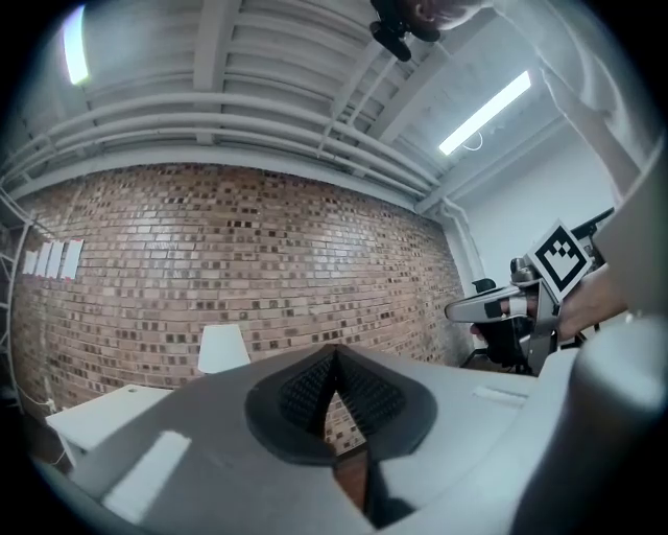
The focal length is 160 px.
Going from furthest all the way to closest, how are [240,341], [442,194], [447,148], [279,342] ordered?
[442,194] > [447,148] > [279,342] > [240,341]

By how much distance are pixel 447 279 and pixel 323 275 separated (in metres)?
2.01

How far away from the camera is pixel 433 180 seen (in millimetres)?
1831

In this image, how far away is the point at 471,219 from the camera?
2.04 meters

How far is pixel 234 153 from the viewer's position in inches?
44.39

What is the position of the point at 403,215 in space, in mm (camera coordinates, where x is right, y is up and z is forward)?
(977, 717, 2024)

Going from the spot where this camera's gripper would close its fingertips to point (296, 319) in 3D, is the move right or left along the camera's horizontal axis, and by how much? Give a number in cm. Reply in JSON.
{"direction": "left", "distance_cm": 23.7}

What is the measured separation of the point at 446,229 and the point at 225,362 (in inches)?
140.45

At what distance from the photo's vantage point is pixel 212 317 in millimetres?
733

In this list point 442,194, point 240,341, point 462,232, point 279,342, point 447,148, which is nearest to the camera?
point 240,341

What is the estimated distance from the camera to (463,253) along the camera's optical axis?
236.7 centimetres

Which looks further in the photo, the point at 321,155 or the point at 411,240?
the point at 411,240

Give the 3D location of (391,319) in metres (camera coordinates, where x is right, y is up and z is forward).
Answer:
(0.520, -0.461, 1.305)

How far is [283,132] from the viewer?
1.03 m

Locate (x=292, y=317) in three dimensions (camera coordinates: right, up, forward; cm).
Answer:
(-25.3, -31.3, 94.4)

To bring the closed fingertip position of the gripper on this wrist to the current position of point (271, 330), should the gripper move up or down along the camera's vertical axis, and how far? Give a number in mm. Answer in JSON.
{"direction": "down", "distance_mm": 324}

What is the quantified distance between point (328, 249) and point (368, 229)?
0.57 metres

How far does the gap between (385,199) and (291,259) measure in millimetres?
1572

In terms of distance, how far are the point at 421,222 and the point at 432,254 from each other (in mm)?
563

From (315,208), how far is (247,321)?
3.376 ft

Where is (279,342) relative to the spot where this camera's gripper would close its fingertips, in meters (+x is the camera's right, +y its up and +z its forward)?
(-0.329, -0.393, 0.747)

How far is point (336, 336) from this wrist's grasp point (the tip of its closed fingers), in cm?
101.5

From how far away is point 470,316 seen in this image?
0.16 metres

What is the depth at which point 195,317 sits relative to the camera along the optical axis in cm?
68.7

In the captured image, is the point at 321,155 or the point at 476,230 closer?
the point at 321,155

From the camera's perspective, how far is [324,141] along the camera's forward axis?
1.18 meters
